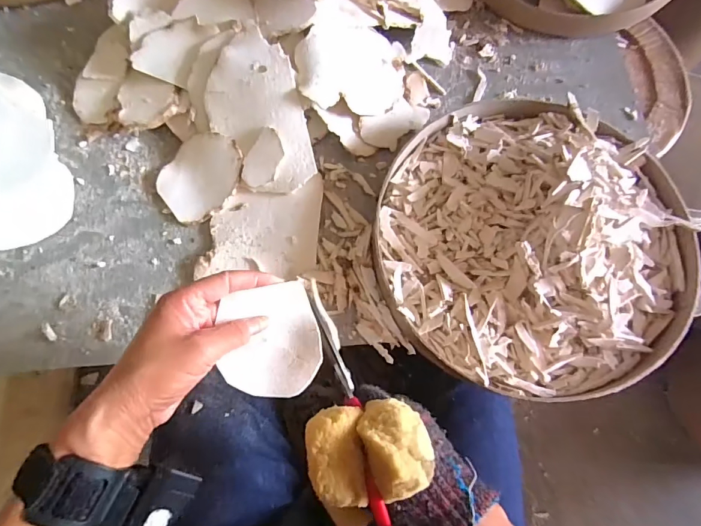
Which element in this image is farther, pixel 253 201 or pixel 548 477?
pixel 548 477

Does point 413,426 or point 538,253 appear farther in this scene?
point 538,253

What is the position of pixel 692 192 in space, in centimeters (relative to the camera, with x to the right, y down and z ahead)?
(64.2, -13.2, 75.6)

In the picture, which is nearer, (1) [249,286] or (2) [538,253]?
(1) [249,286]

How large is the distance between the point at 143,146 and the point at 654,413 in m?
1.01

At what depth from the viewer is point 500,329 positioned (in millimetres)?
377

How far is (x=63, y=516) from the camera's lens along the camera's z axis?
234 mm

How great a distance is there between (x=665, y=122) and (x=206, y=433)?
2.076 feet

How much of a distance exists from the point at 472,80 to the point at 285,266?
0.32m

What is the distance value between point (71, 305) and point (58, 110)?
0.23 meters

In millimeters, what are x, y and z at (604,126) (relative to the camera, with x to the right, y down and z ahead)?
(266, -142, 425)

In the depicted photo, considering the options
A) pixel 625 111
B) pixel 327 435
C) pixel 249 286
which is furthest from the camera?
pixel 625 111

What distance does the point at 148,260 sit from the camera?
1.409ft

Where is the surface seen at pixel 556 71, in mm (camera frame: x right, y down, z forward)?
(253, -236, 502)

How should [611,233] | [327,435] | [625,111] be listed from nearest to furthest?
1. [327,435]
2. [611,233]
3. [625,111]

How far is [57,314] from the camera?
41.1cm

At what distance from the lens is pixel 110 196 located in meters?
0.45

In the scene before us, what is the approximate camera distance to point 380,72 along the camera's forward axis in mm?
456

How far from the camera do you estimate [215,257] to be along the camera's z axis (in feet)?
1.39

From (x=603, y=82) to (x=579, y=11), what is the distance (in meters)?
0.09

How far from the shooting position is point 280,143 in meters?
0.43

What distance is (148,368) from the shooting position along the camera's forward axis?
263 millimetres
